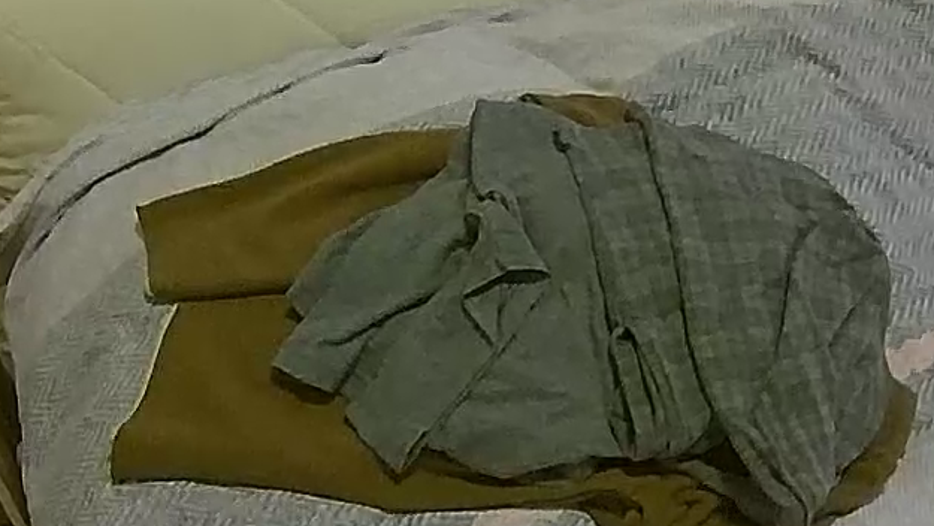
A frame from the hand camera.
| width across the dark green checked cloth garment located at (644,289) (centimetres) | 37.9 |
| the dark green checked cloth garment located at (644,289) observed depth (centimetres) | 69.5 |
| the brown garment located at (229,248) depth (centimetres) | 77.7 |
